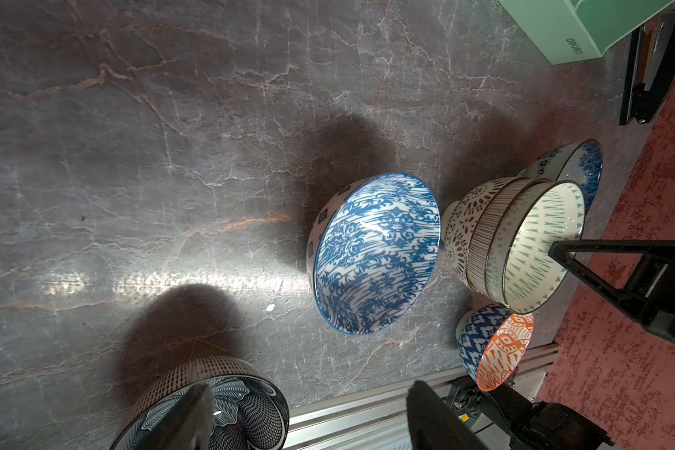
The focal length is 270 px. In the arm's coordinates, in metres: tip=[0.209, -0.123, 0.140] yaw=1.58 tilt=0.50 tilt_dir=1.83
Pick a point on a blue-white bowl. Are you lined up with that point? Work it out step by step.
Blue-white bowl: at (377, 252)
Spot straight below the gripper: (227, 257)
Gap right in the picture: about 0.131 m
Gap up in the picture: about -0.016 m
Picture right, in the arm's axes = (cos(yaw), sin(yaw)) = (cos(1.58), sin(1.58)) = (-0.009, 1.000)
Picture up, in the arm's axes = (-sin(yaw), cos(yaw)) = (-1.000, -0.009)
Move = gap right * picture right + gap up * picture up = 0.131 * (-0.009, 1.000) + (-0.016) * (-1.000, -0.009) = (0.015, 0.131) m
Goal = tip + move = (0.209, -0.123) + (0.015, 0.131) = (0.224, 0.008) m
Distance to move = sqrt(0.015^2 + 0.131^2) = 0.132 m
Lined up (within 0.02 m)? 0.132 >= 0.02, so no
